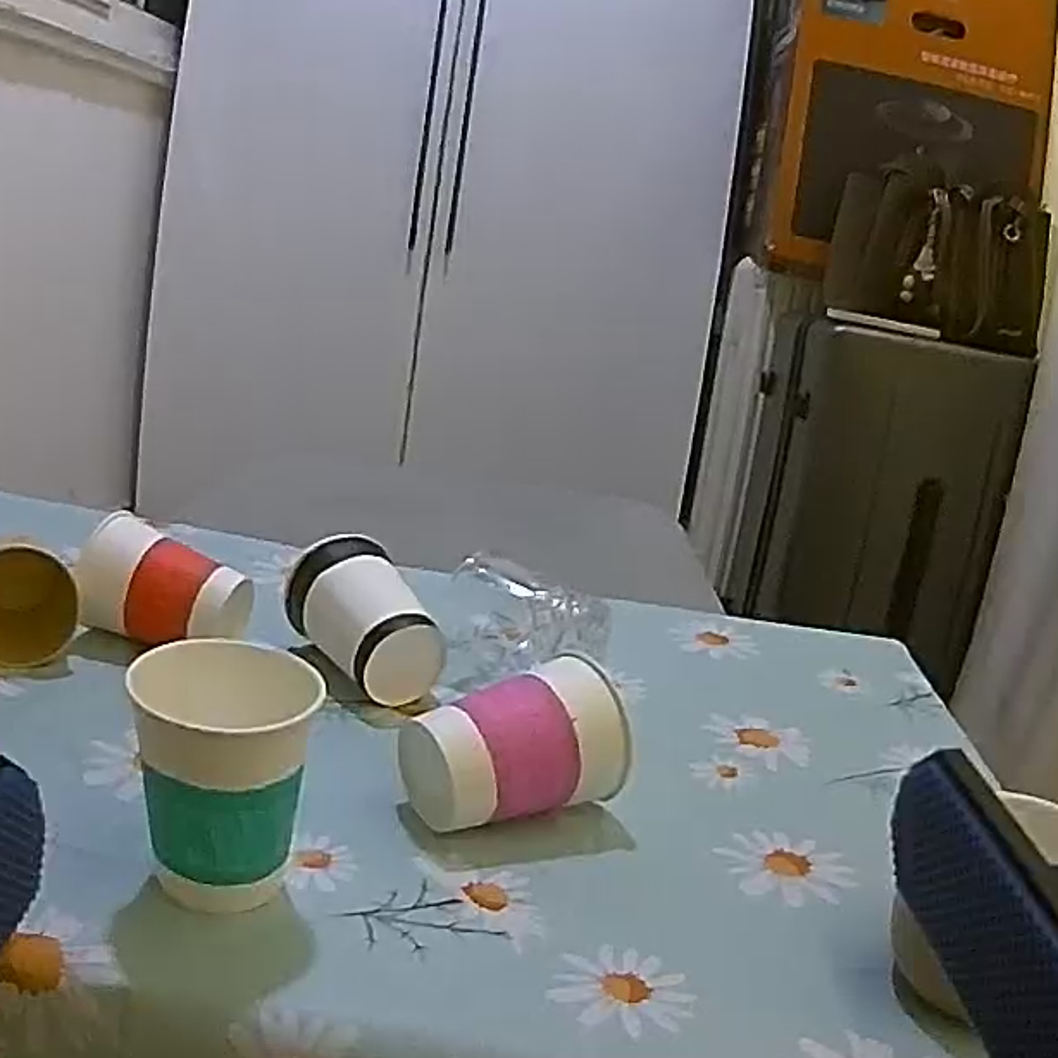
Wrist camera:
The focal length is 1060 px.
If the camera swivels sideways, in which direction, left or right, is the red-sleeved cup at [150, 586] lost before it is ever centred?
right
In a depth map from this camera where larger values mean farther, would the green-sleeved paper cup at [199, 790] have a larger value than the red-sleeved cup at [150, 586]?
no
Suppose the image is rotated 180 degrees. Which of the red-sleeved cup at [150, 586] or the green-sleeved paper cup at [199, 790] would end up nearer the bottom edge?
the red-sleeved cup
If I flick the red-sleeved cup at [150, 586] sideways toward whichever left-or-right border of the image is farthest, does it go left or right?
right
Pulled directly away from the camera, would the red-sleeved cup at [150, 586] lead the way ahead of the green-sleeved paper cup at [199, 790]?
yes
